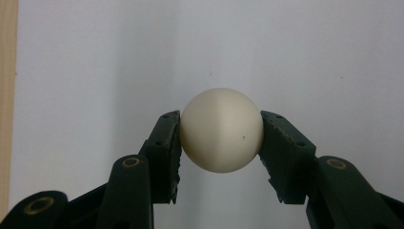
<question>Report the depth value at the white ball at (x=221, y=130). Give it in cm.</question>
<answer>Roughly 8cm from the viewpoint.</answer>
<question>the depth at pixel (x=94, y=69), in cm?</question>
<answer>It's about 24cm away.</answer>
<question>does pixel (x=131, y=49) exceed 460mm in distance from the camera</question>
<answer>no</answer>
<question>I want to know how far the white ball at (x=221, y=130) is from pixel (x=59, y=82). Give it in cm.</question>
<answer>Roughly 25cm.</answer>
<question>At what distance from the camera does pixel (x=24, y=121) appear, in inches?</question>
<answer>Somewhere near 10in.</answer>
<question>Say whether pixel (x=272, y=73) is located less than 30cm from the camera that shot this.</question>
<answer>yes</answer>
